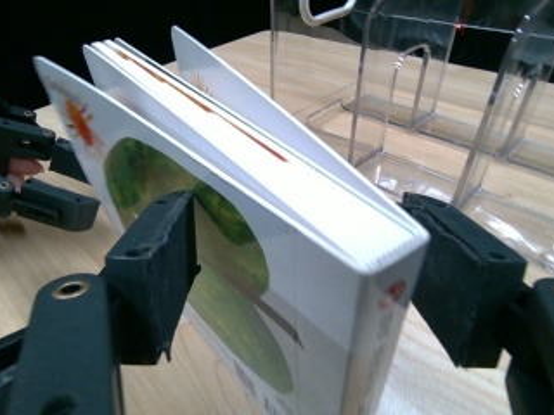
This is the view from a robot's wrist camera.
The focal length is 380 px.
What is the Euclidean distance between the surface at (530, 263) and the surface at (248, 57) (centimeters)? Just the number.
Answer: 43.7
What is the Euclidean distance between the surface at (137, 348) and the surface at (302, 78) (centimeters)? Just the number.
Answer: 28.9
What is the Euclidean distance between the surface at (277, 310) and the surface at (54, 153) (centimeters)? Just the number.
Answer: 22.0
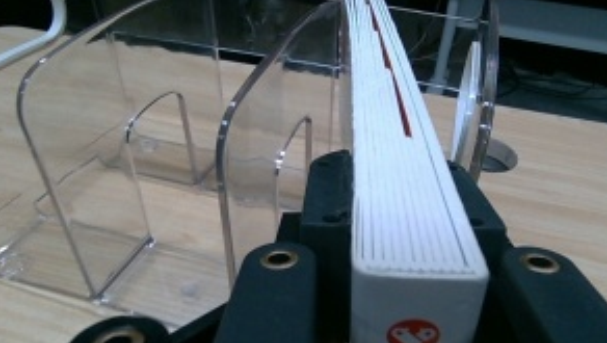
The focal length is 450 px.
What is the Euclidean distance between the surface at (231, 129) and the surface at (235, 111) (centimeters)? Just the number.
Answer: 0.6
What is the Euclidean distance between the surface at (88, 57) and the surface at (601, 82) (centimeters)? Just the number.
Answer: 199.3
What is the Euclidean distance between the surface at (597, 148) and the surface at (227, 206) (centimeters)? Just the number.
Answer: 32.8
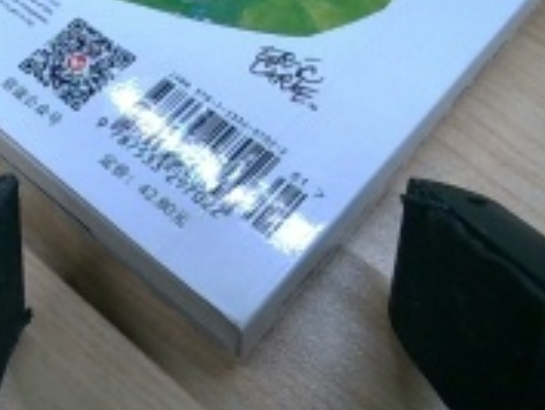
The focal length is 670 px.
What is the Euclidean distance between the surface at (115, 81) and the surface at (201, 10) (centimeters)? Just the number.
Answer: 1.8
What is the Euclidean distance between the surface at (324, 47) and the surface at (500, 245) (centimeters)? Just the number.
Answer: 4.0
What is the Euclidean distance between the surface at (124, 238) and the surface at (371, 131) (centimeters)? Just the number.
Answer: 3.7
